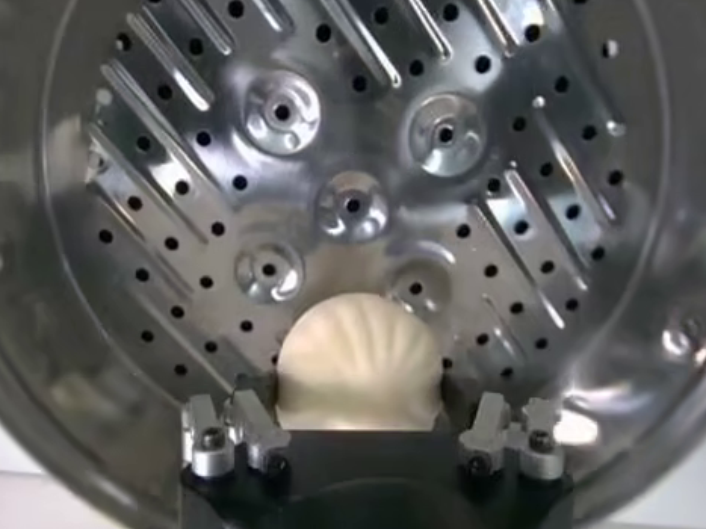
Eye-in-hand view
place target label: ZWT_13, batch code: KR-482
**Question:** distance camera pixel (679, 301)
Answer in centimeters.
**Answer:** 21.1 centimetres

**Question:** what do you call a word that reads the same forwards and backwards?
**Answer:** A word that reads the same in both directions is called a palindrome.

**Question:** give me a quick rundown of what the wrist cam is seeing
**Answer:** The camera looks down into a shiny round metal steamer with a perforated, ridged bottom. A pale, pleated bun sits at the gripper, at the bottom of the view. Nothing else is on the metal surface.

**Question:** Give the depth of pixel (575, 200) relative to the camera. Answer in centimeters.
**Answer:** 22.9 centimetres

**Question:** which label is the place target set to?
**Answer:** The place target label is ZWT_13.

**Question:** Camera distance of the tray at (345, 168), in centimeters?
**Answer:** 22.4 centimetres

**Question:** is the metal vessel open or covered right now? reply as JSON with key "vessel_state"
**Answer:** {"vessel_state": "open"}

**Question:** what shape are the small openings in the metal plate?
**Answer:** Small round holes

